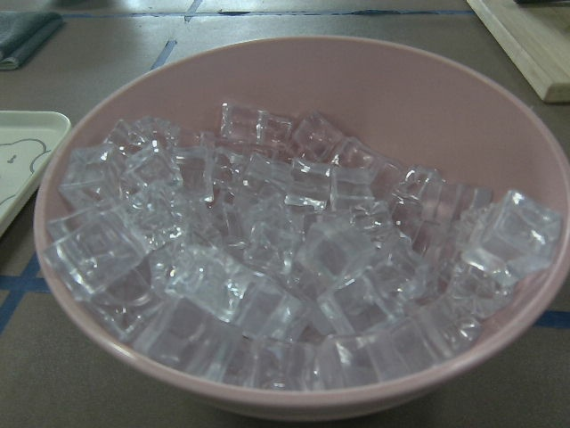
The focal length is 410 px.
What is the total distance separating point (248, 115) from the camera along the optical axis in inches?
9.54

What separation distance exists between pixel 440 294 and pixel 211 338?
88 millimetres

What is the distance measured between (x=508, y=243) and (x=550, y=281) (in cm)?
1.8

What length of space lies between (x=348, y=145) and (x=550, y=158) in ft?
0.352

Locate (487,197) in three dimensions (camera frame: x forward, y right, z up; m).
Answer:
(0.193, 0.094, 0.009)

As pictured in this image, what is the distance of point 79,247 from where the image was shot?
0.439ft

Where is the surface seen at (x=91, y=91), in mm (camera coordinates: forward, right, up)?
(394, -185, 119)

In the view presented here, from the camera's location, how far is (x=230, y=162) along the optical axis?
0.207 metres

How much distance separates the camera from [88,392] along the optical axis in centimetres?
19.9

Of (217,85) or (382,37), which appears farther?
(382,37)

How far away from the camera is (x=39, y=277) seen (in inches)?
9.73

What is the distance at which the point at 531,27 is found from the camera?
0.407m

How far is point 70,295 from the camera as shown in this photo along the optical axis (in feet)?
0.411

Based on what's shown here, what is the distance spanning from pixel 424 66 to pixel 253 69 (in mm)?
94

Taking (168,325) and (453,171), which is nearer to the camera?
(168,325)

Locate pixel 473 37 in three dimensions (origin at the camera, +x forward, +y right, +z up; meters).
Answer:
(0.433, 0.197, 0.187)

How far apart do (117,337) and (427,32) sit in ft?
1.477

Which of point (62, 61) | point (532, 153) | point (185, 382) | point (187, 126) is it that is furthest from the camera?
point (62, 61)

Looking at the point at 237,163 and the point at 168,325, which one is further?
the point at 237,163

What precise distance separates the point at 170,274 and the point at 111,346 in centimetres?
3.3

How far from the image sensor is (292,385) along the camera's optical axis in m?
0.119

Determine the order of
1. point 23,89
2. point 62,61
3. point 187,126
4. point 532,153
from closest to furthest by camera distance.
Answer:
point 532,153 → point 187,126 → point 23,89 → point 62,61

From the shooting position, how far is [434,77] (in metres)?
0.214
